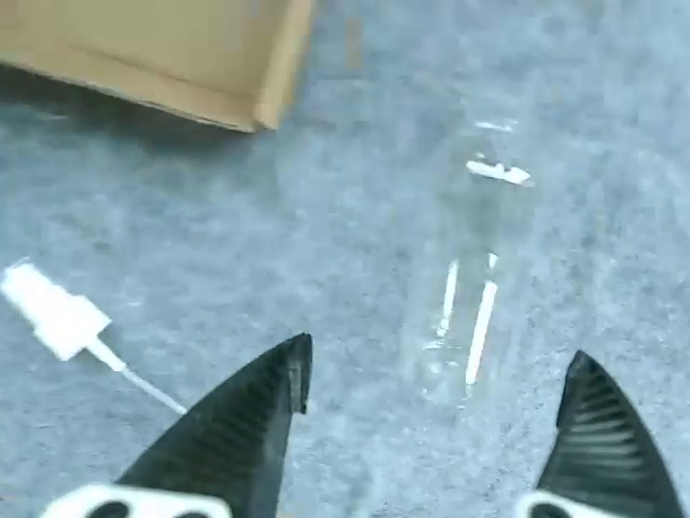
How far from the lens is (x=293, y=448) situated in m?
0.226

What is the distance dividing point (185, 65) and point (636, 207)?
0.172m

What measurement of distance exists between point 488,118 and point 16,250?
191 mm

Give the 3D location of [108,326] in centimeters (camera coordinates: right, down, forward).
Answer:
(-10.5, 2.8, 20.6)

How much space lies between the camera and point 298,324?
20.3cm

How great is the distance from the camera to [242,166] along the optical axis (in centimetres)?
18.1

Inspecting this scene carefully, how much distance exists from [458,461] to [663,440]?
9.3 cm

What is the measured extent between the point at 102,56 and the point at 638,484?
0.193 m

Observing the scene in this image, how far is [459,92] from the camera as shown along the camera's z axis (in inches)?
6.76

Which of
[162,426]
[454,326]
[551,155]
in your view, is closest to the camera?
[551,155]

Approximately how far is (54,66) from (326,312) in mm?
123

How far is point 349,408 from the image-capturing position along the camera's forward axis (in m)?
0.218

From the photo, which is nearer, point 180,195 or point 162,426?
point 180,195

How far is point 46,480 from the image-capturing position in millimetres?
238

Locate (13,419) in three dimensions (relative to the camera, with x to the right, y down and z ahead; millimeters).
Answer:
(-160, 74, 225)

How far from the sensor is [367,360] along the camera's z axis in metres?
0.210

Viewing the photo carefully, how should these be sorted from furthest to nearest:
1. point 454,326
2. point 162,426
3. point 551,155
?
point 162,426, point 454,326, point 551,155

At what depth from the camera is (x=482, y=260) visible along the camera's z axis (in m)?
0.192

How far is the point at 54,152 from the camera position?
0.181 m

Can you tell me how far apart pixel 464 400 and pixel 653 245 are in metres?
0.099

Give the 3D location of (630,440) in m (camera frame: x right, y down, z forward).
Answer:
(0.049, 0.033, 0.088)

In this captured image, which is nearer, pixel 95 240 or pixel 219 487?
pixel 219 487

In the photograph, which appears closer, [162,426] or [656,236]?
[656,236]
